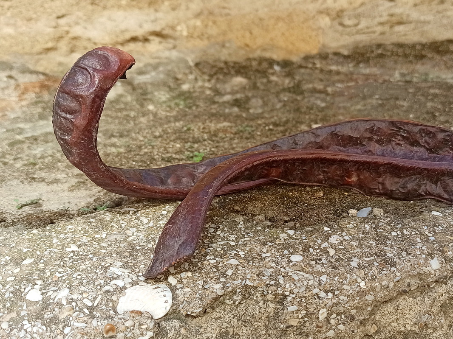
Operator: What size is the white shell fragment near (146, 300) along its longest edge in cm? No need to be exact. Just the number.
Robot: 2
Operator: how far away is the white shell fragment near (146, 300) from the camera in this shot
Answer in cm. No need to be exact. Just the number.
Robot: 25
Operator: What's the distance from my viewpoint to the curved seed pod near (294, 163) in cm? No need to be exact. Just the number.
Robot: 29
